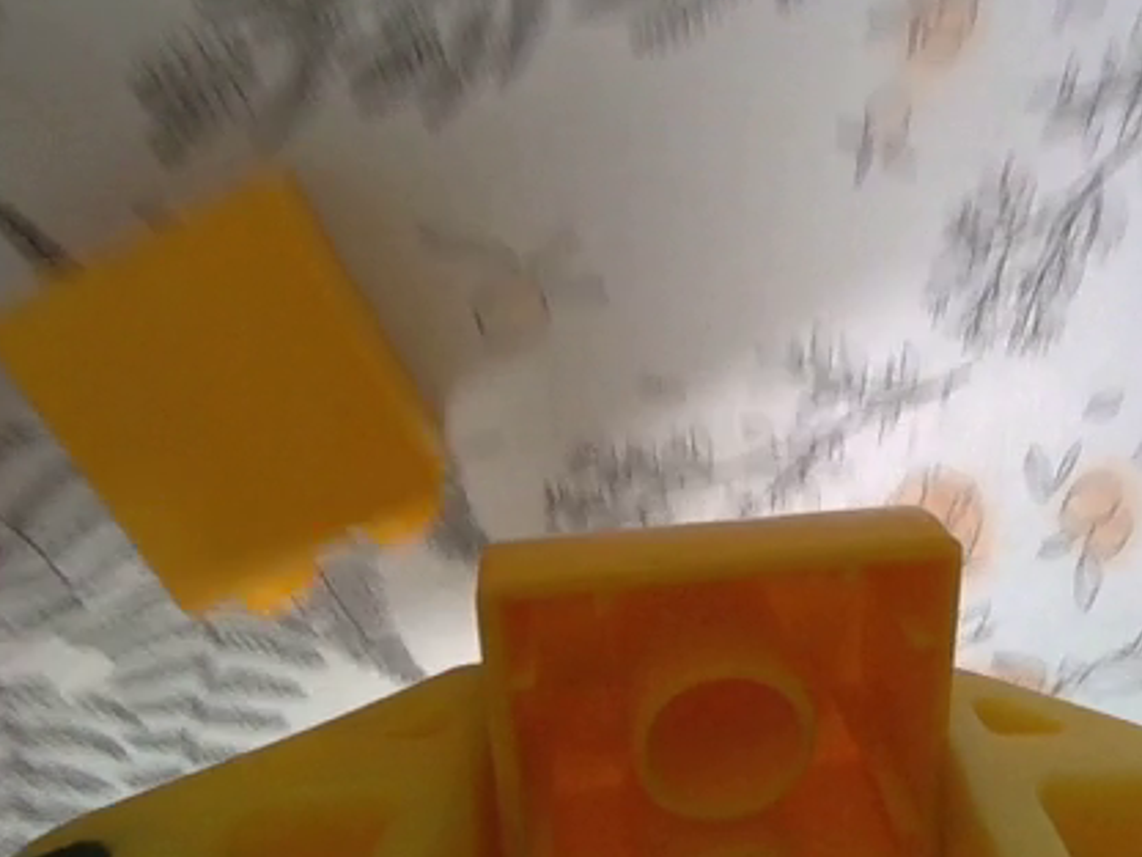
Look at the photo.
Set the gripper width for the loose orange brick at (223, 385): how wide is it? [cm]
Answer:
It's about 3.3 cm across.
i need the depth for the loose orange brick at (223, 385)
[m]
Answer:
I'd say 0.110 m.
